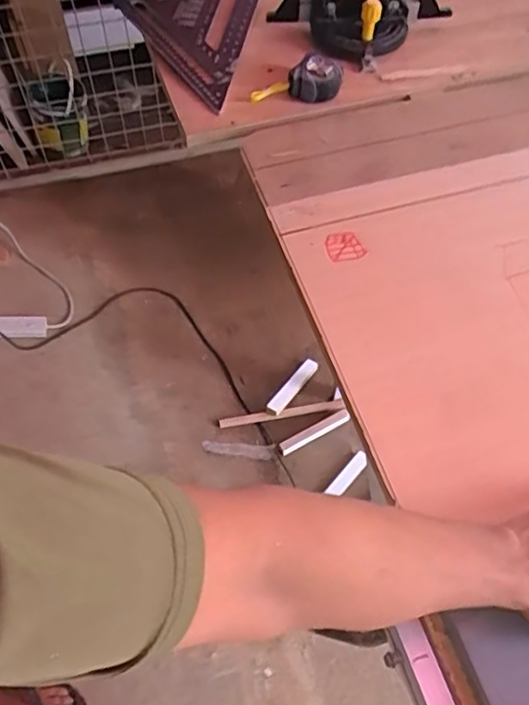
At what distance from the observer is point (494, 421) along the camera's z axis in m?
0.60

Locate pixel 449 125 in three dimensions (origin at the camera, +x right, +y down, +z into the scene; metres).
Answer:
(0.248, -0.305, 0.831)

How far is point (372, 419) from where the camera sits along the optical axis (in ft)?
1.94

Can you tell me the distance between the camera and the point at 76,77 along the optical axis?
1624 millimetres

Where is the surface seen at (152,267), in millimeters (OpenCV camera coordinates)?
(-314, -237, 1720)

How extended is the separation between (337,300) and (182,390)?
0.93m

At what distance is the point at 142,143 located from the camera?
1.70 metres

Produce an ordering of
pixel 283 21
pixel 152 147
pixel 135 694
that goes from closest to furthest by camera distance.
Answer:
pixel 283 21 → pixel 135 694 → pixel 152 147

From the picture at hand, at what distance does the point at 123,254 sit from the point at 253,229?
377 mm

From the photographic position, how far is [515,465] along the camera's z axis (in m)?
0.57

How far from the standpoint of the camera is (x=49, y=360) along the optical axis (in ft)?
4.85

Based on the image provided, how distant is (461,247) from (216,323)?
3.345 ft

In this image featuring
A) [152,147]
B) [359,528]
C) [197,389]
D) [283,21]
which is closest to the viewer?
[359,528]

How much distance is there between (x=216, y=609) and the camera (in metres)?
0.28

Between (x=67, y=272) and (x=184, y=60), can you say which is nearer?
(x=184, y=60)

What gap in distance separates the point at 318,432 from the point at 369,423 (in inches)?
36.98

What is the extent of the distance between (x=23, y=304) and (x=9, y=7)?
2.257 feet

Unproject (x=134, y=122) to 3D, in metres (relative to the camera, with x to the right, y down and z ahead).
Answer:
(-0.370, -0.654, 1.748)

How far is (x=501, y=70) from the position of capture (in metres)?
0.89

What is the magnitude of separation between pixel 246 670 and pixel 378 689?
0.897 ft

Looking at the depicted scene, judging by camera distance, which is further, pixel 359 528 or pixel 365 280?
pixel 365 280

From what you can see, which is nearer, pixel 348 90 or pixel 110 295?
pixel 348 90

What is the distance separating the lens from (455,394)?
61.1 cm
